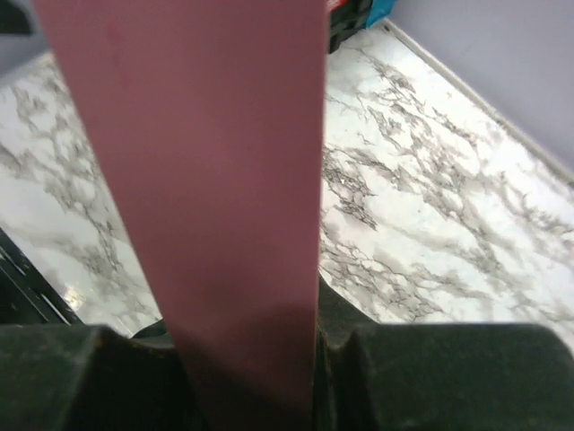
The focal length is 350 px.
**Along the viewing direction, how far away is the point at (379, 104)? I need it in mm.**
612

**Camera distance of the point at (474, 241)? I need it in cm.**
55.3

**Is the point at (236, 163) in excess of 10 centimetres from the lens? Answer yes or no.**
no

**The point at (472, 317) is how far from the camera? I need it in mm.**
514

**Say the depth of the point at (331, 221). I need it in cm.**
52.9

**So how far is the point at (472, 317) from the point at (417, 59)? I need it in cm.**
46.6

